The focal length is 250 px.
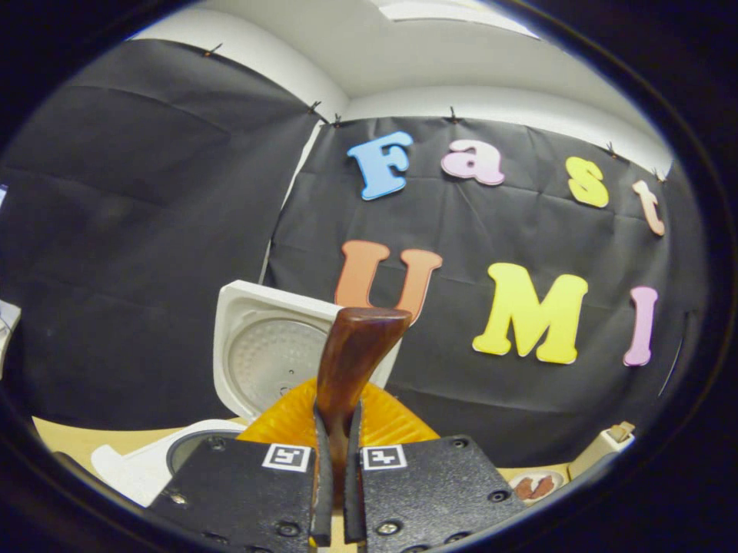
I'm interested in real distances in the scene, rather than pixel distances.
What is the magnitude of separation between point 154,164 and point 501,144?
1364mm

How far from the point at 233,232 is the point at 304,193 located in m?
0.373

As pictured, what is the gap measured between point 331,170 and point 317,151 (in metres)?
0.199

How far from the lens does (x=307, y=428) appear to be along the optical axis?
0.269 ft

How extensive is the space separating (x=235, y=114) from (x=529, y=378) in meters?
1.540

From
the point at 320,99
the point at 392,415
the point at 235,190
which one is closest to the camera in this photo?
the point at 392,415

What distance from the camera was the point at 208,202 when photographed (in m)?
0.705

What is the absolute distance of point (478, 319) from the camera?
70.4 centimetres

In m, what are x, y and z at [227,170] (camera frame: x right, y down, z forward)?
(-0.519, -0.466, 0.744)

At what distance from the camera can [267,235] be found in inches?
37.36

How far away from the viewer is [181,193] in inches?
23.99

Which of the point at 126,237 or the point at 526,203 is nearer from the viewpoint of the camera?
the point at 126,237

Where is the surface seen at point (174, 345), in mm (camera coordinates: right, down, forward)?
(-660, 273, 627)

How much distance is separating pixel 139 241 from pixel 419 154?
1.119m

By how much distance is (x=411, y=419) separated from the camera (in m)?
0.091

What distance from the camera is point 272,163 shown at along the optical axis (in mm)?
912

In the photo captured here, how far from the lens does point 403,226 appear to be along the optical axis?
86.0cm

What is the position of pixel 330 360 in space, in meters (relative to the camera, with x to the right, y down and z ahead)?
(-0.014, 0.038, 0.093)

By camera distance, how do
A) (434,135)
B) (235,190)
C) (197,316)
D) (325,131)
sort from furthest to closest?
(325,131), (434,135), (235,190), (197,316)

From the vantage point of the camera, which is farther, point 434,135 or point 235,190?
point 434,135

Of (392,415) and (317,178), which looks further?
(317,178)

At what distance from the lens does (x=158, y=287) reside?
0.584 meters

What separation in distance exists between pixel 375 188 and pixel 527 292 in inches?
27.67
